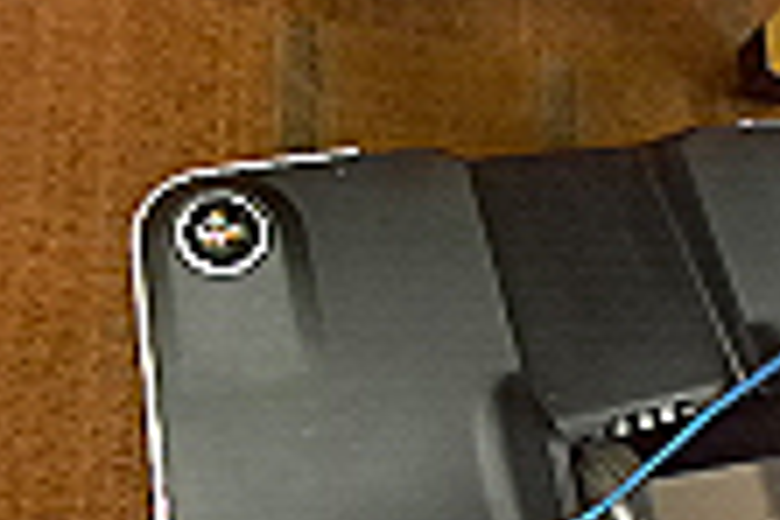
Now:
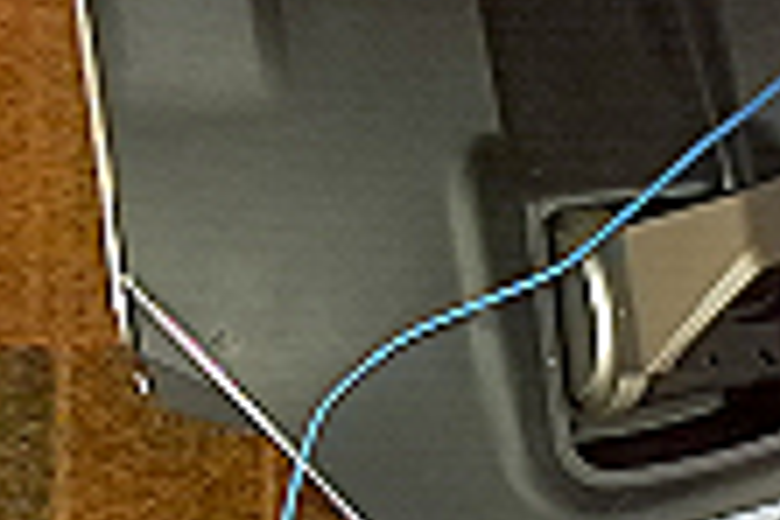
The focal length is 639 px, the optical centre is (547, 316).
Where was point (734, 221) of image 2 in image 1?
[755, 487]
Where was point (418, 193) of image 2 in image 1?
[446, 438]
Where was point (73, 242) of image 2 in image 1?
[117, 483]
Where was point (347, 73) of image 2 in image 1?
[376, 334]
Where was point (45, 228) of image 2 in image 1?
[92, 474]
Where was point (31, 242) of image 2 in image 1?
[78, 489]
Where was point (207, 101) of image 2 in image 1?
[250, 379]
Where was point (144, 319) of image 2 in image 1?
out of view
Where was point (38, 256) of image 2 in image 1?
[83, 502]
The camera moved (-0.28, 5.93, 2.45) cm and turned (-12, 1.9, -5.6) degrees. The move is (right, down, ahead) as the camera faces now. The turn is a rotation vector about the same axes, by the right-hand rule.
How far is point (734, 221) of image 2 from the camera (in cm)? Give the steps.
In image 1: (755, 487)
Lens distortion: small
Without the rotation = (755, 487) rotated by (12, -1.9, 5.6) degrees = (714, 366)
Shift in y = 366 - 221 = 145 px
Pixels from centre = 366 - 316 = 50 px
Depth = (focal length * move down - pixels from centre * move ahead) / shift = (639 * 5.93 - 50 * 2.45) / 145 = (3789.27 - 122.5) / 145 = 3666.77 / 145 = 25.3 cm
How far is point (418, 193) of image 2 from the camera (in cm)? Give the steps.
In image 1: (446, 438)
Lens distortion: small
Without the rotation = (446, 438) rotated by (12, -1.9, 5.6) degrees = (421, 292)
Shift in y = 292 - 193 = 99 px
Pixels from centre = 292 - 316 = -24 px
Depth = (focal length * move down - pixels from centre * move ahead) / shift = (639 * 5.93 - (-24) * 2.45) / 99 = (3789.27 - (-58.8)) / 99 = 3848.07 / 99 = 38.9 cm
